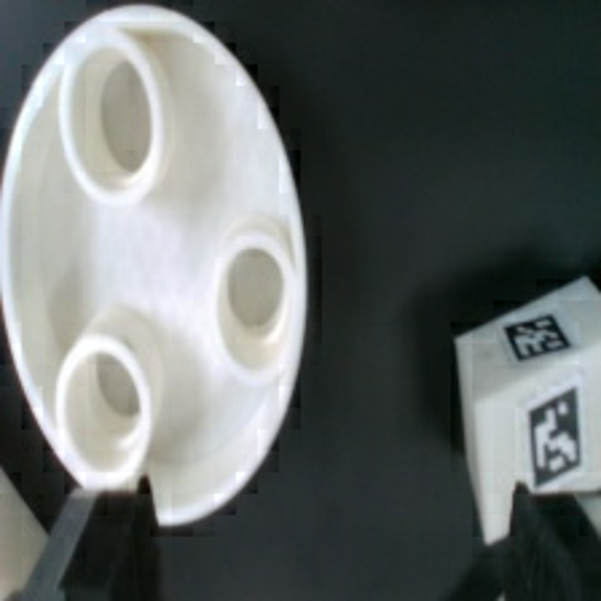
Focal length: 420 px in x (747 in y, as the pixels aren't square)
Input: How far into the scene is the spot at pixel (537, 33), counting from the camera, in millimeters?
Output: Roughly 176 mm from the viewpoint.
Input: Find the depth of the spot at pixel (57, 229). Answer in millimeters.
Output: I'd estimate 156 mm.
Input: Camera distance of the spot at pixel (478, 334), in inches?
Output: 7.4 in.
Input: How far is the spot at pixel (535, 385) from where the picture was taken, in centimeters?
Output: 16.0 cm from the camera.
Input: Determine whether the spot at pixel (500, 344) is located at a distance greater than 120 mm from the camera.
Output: Yes
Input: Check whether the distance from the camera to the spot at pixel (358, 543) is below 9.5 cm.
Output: No
